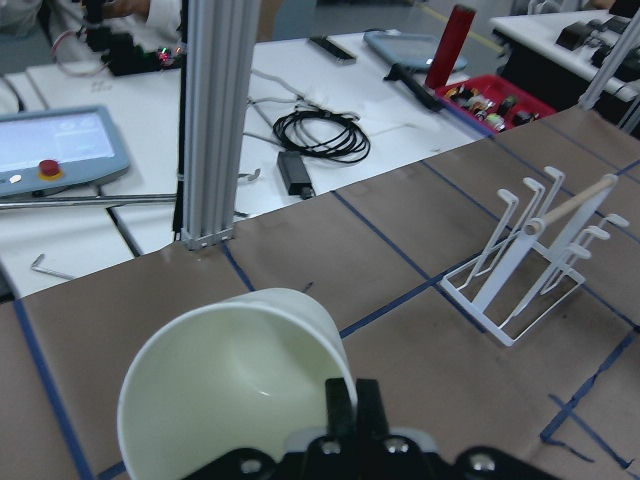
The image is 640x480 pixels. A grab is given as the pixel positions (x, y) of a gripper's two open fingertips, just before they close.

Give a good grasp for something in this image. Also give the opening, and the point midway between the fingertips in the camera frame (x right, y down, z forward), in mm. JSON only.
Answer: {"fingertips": [[480, 205], [514, 223]], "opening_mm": 51, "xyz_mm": [239, -37, 632]}

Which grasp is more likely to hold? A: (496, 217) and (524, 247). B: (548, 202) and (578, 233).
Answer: B

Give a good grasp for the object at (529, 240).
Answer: [[541, 208], [569, 238]]

